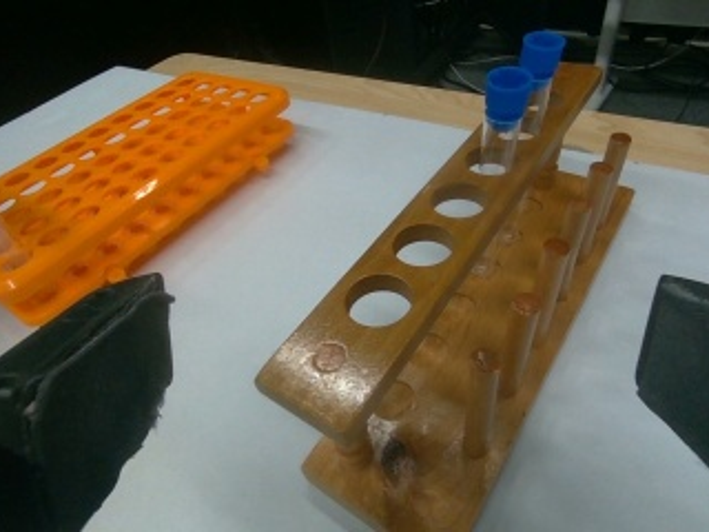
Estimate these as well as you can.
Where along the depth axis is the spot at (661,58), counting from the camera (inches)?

66.2

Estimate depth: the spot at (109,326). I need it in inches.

2.7

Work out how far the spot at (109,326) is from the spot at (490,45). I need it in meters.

2.208

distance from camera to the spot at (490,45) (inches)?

78.1

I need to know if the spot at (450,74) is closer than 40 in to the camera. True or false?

False.

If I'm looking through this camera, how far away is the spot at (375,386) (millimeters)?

138

